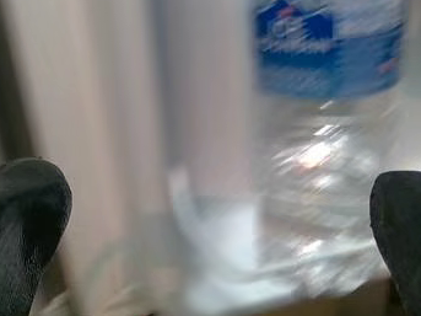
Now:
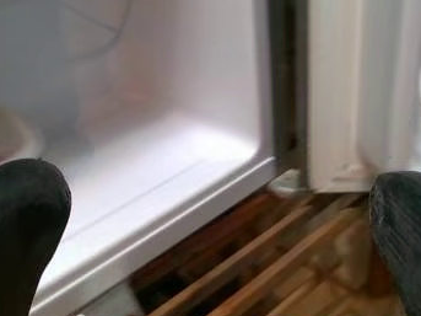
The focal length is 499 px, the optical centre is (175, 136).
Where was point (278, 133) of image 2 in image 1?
hidden
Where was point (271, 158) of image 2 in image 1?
hidden
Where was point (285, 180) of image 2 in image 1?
[53, 311]
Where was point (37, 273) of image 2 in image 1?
on the gripper
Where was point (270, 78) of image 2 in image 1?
out of view
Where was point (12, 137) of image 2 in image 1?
out of view
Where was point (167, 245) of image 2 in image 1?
out of view
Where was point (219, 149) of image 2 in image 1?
out of view
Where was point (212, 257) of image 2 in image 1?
out of view
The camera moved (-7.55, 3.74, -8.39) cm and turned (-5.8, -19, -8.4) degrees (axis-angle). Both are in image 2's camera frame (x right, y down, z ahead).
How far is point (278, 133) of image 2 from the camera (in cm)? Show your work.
Same point in image 1: hidden, so can't triangulate
Depth by eye ≈ 41.1 cm
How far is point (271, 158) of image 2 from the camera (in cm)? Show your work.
Same point in image 1: hidden, so can't triangulate
Depth by eye ≈ 41.9 cm
